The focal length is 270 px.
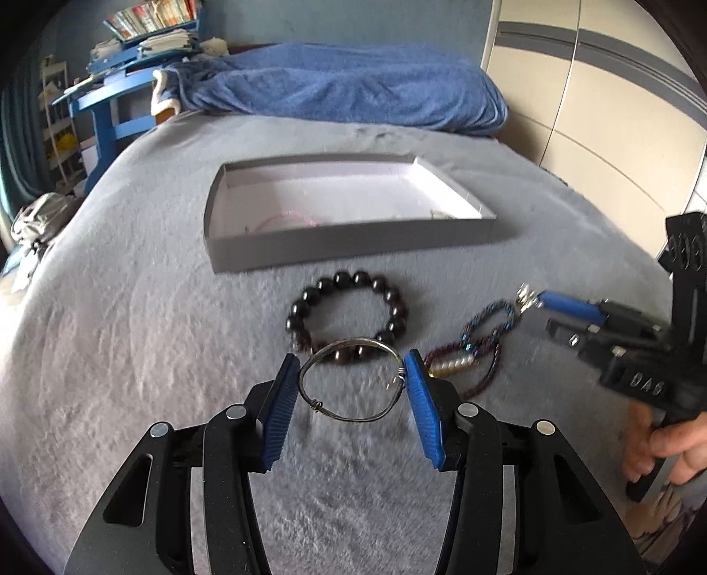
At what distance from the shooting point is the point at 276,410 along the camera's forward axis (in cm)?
8.0

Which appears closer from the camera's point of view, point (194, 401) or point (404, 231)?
point (194, 401)

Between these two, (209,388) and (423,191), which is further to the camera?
(423,191)

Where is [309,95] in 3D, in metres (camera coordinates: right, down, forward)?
(-0.153, -0.680, 0.753)

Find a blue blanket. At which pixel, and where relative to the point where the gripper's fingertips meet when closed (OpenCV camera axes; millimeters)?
[336, 89], offset (-60, -746, 628)

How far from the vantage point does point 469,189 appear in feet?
1.407

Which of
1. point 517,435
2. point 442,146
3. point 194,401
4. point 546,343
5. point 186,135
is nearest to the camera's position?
point 517,435

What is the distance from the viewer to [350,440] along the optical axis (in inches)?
5.22

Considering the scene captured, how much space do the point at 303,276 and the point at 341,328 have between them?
0.059 metres

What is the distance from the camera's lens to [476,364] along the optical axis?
0.175 m

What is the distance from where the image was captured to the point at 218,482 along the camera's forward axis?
45 millimetres

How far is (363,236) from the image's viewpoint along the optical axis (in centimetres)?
22.6

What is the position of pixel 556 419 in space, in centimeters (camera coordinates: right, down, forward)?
(14.8, 9.3, 14.2)

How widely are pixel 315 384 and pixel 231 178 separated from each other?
297mm

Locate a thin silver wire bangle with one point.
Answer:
(319, 406)

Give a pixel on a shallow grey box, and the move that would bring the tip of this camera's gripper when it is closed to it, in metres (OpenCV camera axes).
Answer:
(349, 243), offset (-0.003, -0.076, 0.097)

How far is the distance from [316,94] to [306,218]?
772 mm

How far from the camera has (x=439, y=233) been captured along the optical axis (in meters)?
0.253

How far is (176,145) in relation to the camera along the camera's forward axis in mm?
451

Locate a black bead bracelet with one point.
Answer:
(343, 279)

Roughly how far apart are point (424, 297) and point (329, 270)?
0.268 feet
